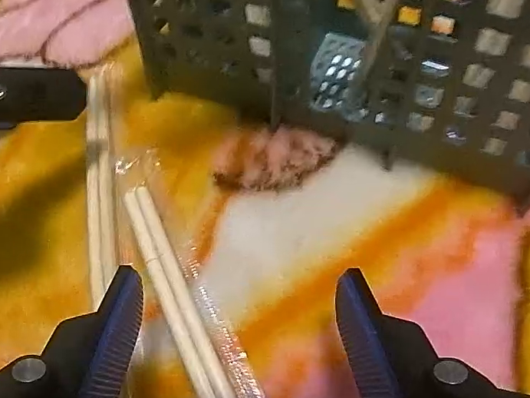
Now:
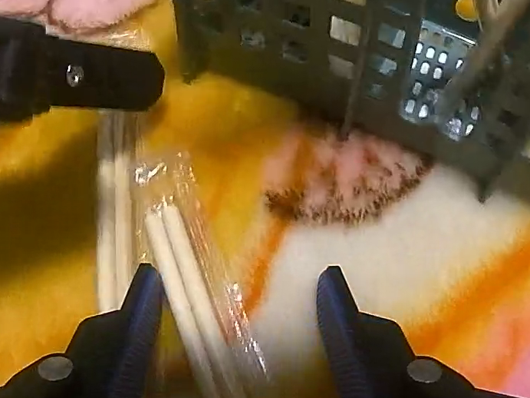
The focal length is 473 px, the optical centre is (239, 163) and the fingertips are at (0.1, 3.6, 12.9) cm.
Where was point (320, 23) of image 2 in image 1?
[242, 43]
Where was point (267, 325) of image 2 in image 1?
[215, 270]
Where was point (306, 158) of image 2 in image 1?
[244, 147]
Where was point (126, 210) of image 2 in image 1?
[109, 193]
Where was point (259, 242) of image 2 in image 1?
[209, 208]
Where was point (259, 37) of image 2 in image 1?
[203, 59]
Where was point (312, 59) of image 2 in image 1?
[242, 72]
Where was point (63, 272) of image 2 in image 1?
[63, 246]
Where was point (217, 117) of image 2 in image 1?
[177, 123]
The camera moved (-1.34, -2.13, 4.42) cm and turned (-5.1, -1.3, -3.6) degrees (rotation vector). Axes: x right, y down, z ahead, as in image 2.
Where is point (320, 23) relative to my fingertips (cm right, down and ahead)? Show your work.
Match in image 1: (242, 43)
Lens distortion: small
Corrected for the turn = (242, 43) rotated by (5.1, 1.3, 3.6) degrees = (262, -2)
Disparity in x = 262 − 320 = -58 px
Pixels from centre = 262 − 239 = 23 px
Depth = (focal length × move right − pixels from centre × move ahead) ÷ disparity = (473 × (-1.34) − 23 × 4.42) ÷ (-58) = (-633.82 − 101.66) ÷ (-58) = -735.48 ÷ (-58) = 12.7 cm
Right of the camera ≈ 2.3 cm
Down from the camera ≈ -3.9 cm
Offset = (right, down, depth) − fingertips = (2.3, -3.9, 12.7) − (0.1, 3.6, 12.9) = (2.2, -7.5, -0.2) cm
Between the fingers? no
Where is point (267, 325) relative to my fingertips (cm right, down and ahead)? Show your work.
Match in image 1: (215, 270)
Lens distortion: small
Corrected for the turn = (215, 270) rotated by (5.1, 1.3, 3.6) degrees = (221, 225)
Disparity in y = 225 − 325 = -100 px
Pixels from centre = 225 − 163 = 62 px
Depth = (focal length × move down − pixels from centre × move ahead) ÷ disparity = (473 × (-2.13) − 62 × 4.42) ÷ (-100) = (-1007.49 − 274.04) ÷ (-100) = -1281.53 ÷ (-100) = 12.8 cm
Right of the camera ≈ 0.8 cm
Down from the camera ≈ 4.6 cm
Offset = (right, down, depth) − fingertips = (0.8, 4.6, 12.8) − (0.1, 3.6, 12.9) = (0.7, 1.0, -0.1) cm
Between the fingers? yes
